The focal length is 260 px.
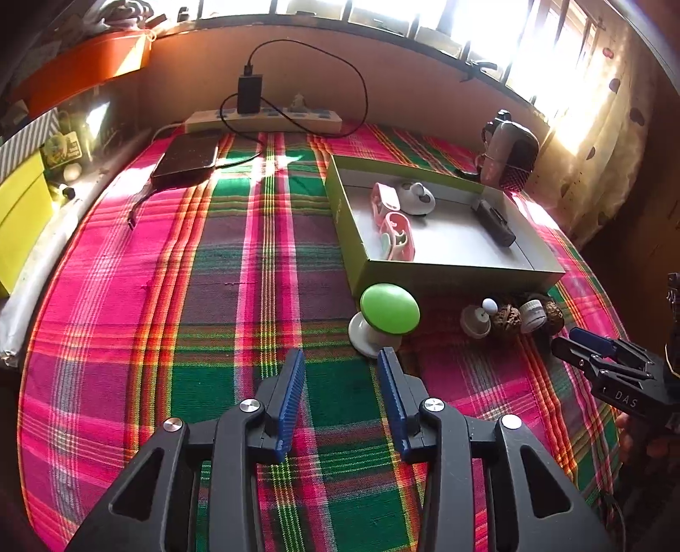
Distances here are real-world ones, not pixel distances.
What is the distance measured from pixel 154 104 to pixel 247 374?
538 millimetres

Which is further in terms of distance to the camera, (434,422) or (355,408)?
(355,408)

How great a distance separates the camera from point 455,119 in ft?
1.582

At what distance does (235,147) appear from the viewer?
0.960 feet

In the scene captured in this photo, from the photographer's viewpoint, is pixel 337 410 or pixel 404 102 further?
pixel 404 102

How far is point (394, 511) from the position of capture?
9.4cm

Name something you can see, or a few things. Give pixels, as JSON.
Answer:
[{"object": "windows", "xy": [480, 16]}, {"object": "curtain", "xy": [595, 127]}]

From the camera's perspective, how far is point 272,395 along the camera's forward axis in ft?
0.271

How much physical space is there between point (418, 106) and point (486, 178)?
251mm

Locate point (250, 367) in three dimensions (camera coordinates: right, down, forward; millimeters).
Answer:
(-48, 43, 131)

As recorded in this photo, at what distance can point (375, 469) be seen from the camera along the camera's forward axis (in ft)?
0.356

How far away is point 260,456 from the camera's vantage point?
63 millimetres

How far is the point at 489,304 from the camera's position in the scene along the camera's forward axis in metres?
0.152

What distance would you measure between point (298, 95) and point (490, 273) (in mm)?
408

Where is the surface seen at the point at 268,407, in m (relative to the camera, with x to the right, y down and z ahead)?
(-0.023, 0.038, 0.076)

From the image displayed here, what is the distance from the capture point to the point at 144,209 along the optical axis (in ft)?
0.618

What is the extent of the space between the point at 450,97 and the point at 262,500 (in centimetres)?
69.7

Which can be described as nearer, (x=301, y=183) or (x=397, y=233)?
(x=397, y=233)
